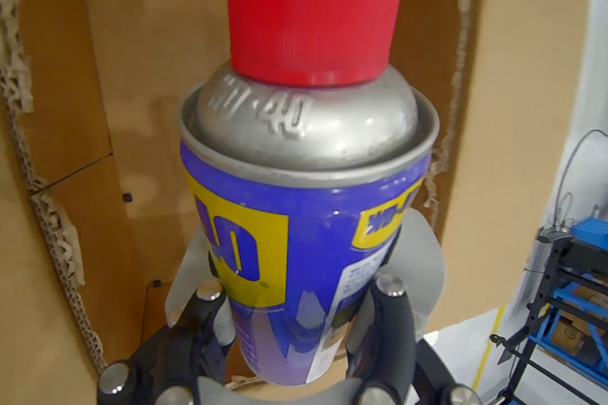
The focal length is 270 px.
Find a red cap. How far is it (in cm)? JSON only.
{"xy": [312, 5], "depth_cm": 4.2}
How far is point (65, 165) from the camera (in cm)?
13.1
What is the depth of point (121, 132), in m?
0.23
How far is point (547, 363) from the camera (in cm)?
235.1
